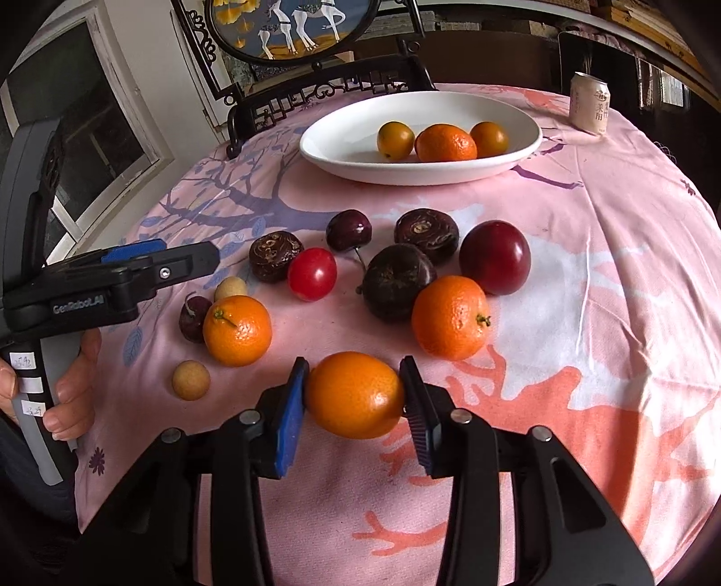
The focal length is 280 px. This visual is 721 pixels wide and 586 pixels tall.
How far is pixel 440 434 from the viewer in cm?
7.1

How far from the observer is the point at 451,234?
15.3 centimetres

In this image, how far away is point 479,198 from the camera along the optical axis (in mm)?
188

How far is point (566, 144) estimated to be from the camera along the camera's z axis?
0.217 metres

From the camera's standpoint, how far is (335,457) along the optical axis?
0.357 feet

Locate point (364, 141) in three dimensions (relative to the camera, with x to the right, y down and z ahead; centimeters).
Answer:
(0.9, -17.6, 28.7)

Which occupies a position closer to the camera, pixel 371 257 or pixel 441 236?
pixel 441 236

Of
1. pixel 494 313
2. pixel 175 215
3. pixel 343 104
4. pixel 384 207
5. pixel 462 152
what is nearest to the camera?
pixel 494 313

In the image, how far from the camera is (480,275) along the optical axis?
0.427 feet

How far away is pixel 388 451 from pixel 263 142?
48.7cm

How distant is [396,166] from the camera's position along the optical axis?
0.568ft

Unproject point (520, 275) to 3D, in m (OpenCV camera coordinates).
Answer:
(0.081, -0.009, 0.121)

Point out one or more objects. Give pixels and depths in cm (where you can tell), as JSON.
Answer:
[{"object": "pink tablecloth", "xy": [608, 280]}, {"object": "white oval dish", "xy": [333, 155]}, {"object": "orange", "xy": [354, 395], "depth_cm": 9.5}]

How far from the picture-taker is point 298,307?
0.550 feet

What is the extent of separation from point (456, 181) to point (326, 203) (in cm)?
11.0

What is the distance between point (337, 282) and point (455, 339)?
88 millimetres

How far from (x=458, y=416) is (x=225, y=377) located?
0.132m

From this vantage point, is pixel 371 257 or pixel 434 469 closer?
pixel 434 469
